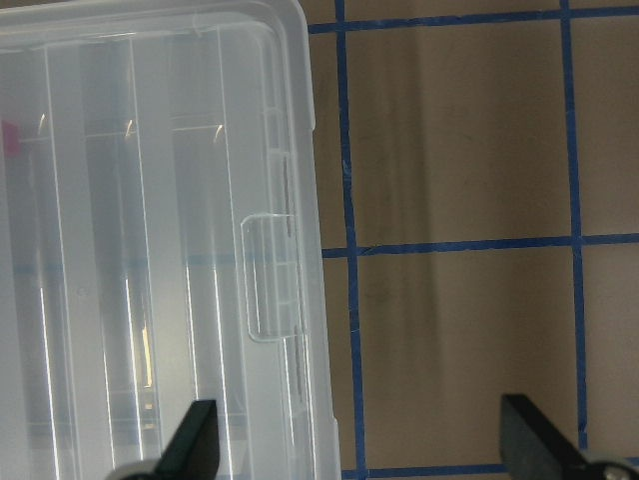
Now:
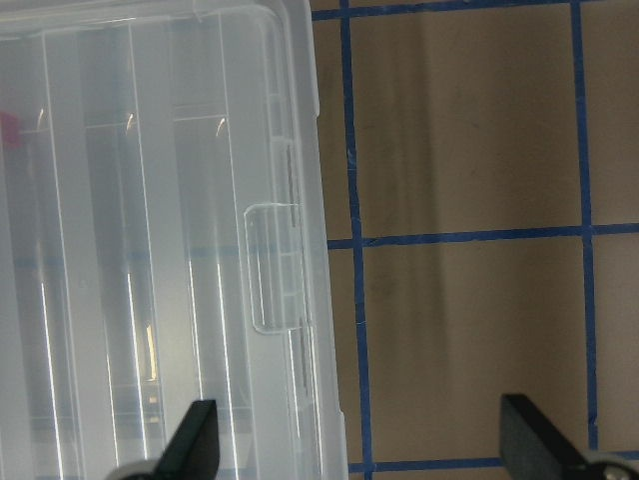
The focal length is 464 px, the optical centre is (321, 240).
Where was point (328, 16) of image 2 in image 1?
[325, 29]
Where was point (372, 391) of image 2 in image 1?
[366, 398]
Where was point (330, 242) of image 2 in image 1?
[325, 251]
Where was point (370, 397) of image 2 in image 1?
[364, 404]
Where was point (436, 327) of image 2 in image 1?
[429, 335]
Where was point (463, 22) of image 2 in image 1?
[456, 37]
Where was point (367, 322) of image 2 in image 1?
[362, 330]
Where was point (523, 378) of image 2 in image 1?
[515, 386]
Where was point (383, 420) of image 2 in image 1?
[377, 427]
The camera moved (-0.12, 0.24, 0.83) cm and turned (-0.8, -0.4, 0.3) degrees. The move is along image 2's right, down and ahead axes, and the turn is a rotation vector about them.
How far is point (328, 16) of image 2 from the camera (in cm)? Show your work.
Same point in image 1: (325, 29)
Lens distortion: small
With the camera's turn undone = (325, 29) rotated by (0.8, 0.4, -0.3) degrees = (327, 21)
Disparity in y = 21 - 16 = 5 px, too small to triangulate
Estimated depth ≈ 47.7 cm
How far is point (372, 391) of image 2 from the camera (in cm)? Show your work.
Same point in image 1: (366, 398)
Lens distortion: small
With the camera's turn undone = (366, 398) rotated by (0.8, 0.4, -0.3) degrees = (370, 391)
Disparity in x = 370 - 372 = -2 px, too small to triangulate
Estimated depth ≈ 48.7 cm
